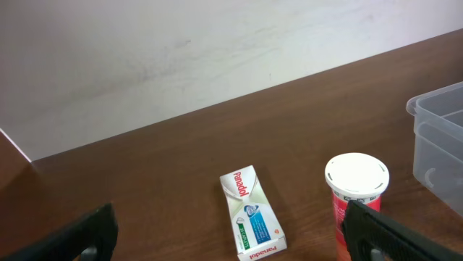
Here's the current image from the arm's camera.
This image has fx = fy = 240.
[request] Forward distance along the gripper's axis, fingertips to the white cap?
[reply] about 4.7 cm
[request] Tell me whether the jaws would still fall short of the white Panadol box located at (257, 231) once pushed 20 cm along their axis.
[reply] nope
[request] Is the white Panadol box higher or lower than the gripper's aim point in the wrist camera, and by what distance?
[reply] down: 13.2 cm
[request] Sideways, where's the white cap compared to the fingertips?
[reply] right: 7.7 cm
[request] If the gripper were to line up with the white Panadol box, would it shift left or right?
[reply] right
